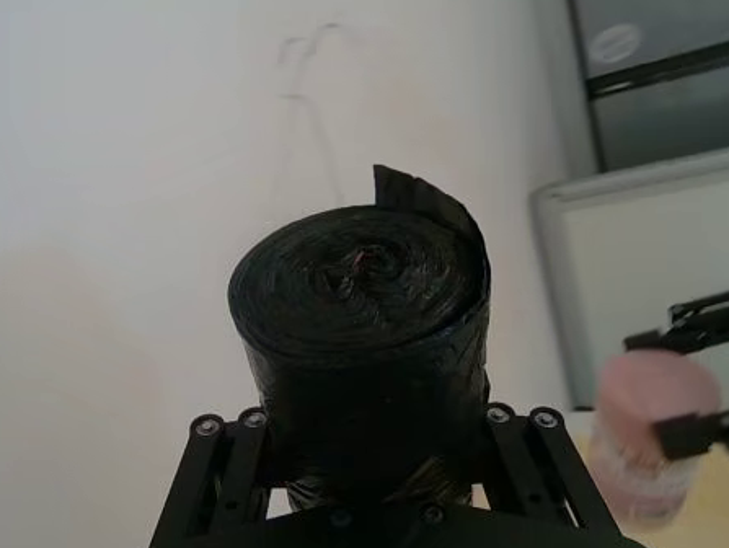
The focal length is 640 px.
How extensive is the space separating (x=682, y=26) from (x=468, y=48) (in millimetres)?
364

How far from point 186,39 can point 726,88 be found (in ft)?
2.62

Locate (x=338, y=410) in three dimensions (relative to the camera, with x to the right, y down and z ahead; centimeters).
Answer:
(-0.5, 2.6, 12.2)

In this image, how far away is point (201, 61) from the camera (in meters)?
0.34

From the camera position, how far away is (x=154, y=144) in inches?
11.96

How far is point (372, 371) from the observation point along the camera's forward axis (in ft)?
0.38

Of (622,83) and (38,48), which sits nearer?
(38,48)

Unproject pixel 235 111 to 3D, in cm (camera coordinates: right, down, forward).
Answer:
(-7.1, -8.9, 35.5)

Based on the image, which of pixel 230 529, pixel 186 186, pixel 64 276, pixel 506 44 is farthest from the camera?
pixel 506 44

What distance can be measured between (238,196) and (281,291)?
0.749ft

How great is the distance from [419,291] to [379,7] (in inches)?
16.97

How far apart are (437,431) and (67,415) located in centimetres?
17.4

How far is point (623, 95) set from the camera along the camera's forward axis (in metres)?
0.91

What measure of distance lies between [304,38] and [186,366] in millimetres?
231

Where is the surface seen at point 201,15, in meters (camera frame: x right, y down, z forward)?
(-0.086, -0.135, 0.339)

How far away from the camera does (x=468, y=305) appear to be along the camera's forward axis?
122 millimetres

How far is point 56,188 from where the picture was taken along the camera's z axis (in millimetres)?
258

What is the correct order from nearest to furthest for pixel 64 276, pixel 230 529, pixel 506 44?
pixel 230 529 < pixel 64 276 < pixel 506 44

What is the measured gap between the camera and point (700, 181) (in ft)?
2.44

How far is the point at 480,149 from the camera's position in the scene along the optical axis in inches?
26.06

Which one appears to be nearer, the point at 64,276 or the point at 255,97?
the point at 64,276

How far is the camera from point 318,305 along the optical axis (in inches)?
4.98

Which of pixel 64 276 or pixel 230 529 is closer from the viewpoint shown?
pixel 230 529
